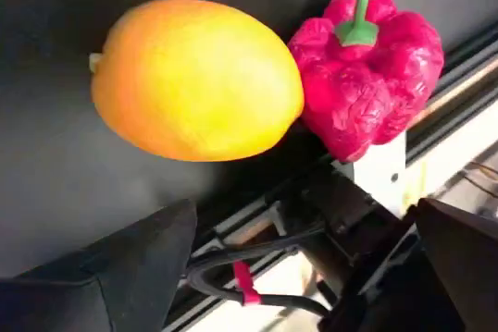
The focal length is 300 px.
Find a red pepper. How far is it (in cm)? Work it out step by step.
Pixel: (366, 67)
Edge pixels: (303, 119), (422, 18)
Span in the image = √((422 - 303)² + (119 - 18)²) = 156 px
Real span ≈ 7.3 cm
Depth = focal length · real span / span in the image = 300 · 7.3 / 156 = 14.0 cm
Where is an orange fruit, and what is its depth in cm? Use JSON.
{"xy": [196, 80], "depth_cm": 10.3}
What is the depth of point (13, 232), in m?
0.142
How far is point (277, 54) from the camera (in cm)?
11.9
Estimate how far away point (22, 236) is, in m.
0.145
